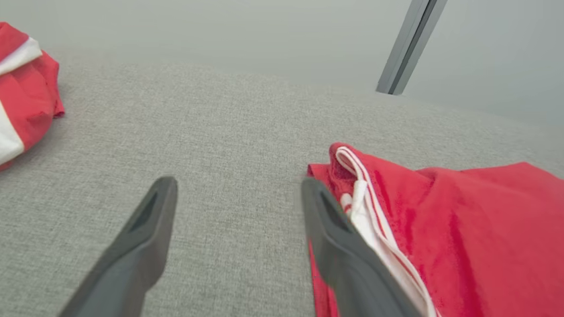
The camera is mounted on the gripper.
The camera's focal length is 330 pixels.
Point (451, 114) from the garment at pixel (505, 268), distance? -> About 248 mm
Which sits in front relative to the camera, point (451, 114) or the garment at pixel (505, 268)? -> The garment at pixel (505, 268)
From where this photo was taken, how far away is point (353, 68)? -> About 696 mm
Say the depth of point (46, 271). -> About 150 mm
